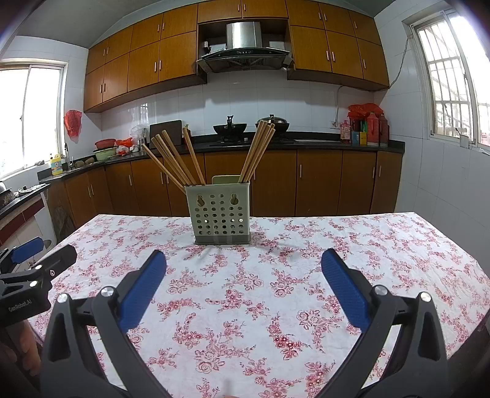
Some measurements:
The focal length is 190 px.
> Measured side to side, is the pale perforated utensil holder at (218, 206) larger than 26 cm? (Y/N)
N
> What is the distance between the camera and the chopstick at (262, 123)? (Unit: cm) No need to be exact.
29
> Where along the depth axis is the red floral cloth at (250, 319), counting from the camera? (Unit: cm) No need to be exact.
23
